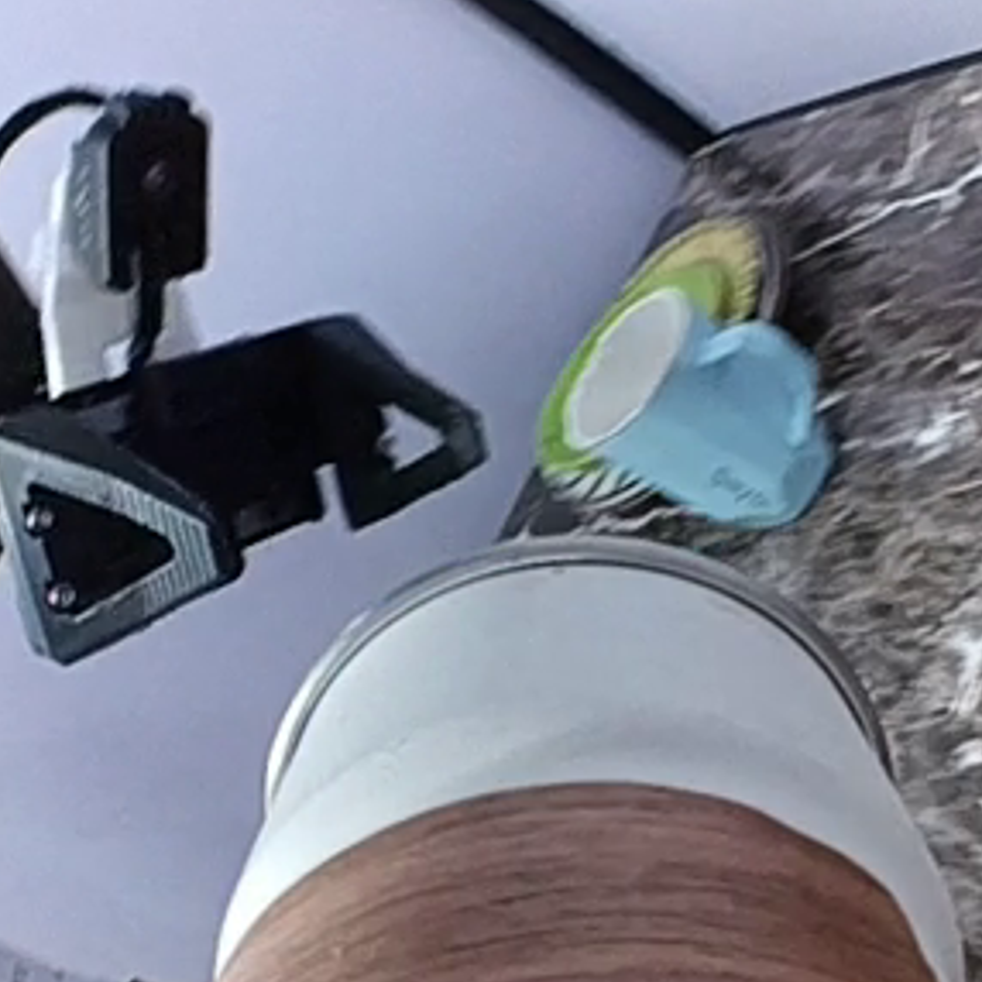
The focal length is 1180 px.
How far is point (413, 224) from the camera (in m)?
0.86
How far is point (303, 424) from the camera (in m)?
0.36
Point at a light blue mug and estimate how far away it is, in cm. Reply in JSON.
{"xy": [698, 406], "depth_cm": 50.8}
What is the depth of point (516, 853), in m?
0.07
